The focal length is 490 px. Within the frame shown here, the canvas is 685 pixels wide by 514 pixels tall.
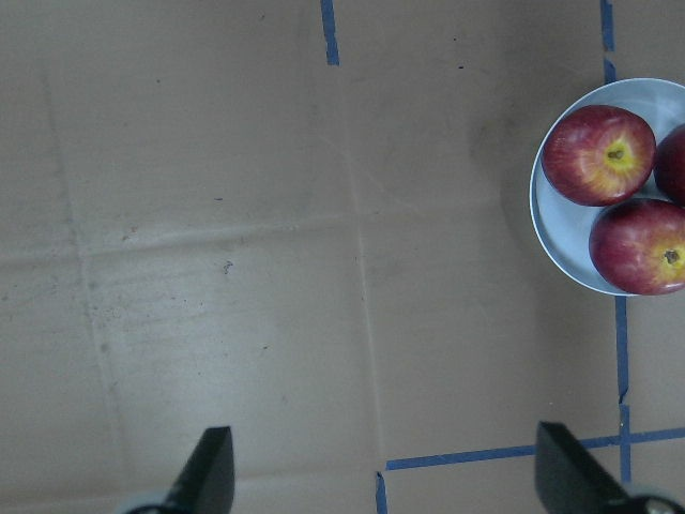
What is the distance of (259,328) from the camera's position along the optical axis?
455mm

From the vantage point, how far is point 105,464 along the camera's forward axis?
471mm

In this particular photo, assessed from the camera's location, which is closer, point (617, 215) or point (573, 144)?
point (573, 144)

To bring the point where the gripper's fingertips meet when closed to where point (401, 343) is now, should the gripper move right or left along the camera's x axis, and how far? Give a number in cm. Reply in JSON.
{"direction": "right", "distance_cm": 3.8}

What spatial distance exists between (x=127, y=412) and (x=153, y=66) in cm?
31.6

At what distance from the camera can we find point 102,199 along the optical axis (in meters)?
0.439

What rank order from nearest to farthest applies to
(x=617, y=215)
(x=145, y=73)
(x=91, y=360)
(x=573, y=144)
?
(x=573, y=144) < (x=617, y=215) < (x=145, y=73) < (x=91, y=360)

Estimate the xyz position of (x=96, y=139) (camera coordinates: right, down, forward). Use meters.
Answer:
(-0.221, -0.100, 0.433)

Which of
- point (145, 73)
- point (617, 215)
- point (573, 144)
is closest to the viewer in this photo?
point (573, 144)

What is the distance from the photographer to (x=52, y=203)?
44.0cm

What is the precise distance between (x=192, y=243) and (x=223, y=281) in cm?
4.3

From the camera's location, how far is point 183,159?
17.14 inches

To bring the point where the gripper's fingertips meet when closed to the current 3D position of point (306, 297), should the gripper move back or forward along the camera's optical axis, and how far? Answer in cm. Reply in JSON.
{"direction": "forward", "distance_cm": 29.2}

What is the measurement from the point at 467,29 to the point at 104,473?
1.729ft

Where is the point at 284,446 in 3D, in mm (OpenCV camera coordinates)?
(-62, 183, 469)

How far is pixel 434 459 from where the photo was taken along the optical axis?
1.547 feet

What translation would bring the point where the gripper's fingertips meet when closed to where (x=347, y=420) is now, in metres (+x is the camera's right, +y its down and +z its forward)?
(-0.012, 0.097, 0.307)

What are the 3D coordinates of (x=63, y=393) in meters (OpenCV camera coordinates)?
(-0.268, 0.131, 0.462)

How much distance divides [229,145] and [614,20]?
1.146ft

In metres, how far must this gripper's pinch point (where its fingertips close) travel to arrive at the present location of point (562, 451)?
0.055

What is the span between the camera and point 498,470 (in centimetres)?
47.3

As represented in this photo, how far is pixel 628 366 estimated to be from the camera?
0.461 m

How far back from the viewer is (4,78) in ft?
1.397

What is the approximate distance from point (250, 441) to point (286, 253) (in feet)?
0.602

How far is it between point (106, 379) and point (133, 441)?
2.56 inches

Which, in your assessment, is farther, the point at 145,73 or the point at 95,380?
the point at 95,380
